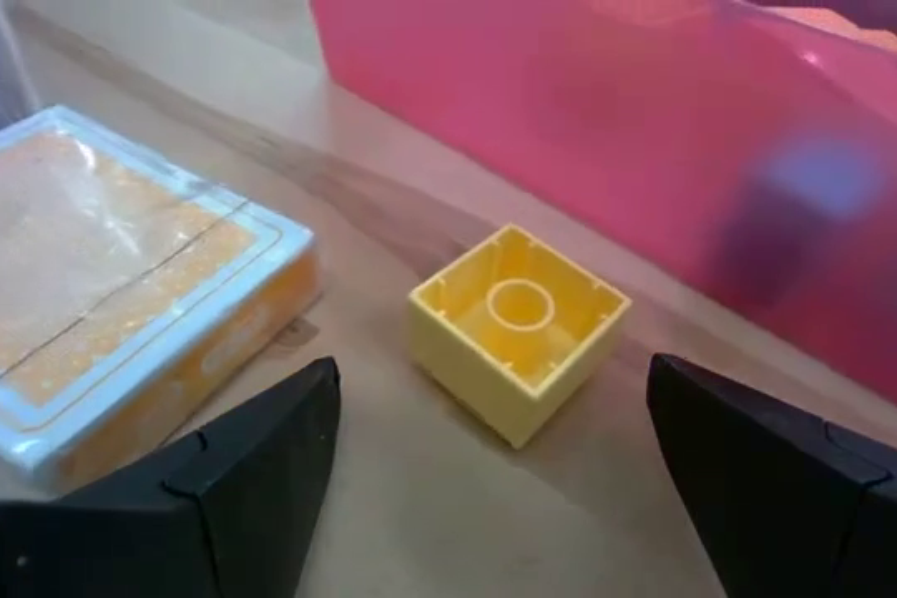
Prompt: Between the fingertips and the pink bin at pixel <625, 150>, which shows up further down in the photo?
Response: The fingertips are further down in the photo.

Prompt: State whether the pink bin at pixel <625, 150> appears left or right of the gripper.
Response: Right, as far as I can tell.

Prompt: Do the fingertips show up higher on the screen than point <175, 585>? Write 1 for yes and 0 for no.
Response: 1.

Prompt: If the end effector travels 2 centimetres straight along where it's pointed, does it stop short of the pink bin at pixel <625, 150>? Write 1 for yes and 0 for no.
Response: 1

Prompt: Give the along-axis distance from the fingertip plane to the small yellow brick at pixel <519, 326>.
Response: Looks like 12 millimetres.

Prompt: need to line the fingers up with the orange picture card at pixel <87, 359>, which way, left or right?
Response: Looks like left.

